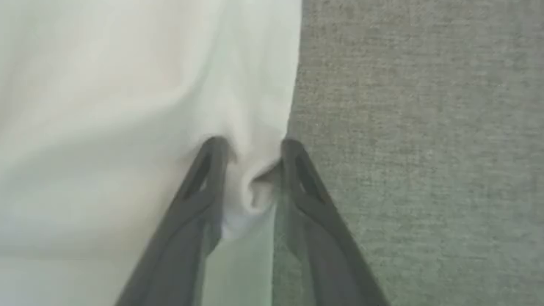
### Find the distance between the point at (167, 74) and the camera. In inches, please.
4in

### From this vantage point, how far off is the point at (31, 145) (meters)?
0.09m

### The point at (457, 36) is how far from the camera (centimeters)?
10cm

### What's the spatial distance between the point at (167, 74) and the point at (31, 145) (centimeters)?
4cm

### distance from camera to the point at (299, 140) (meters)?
0.10m

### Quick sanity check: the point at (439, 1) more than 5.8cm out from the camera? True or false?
true

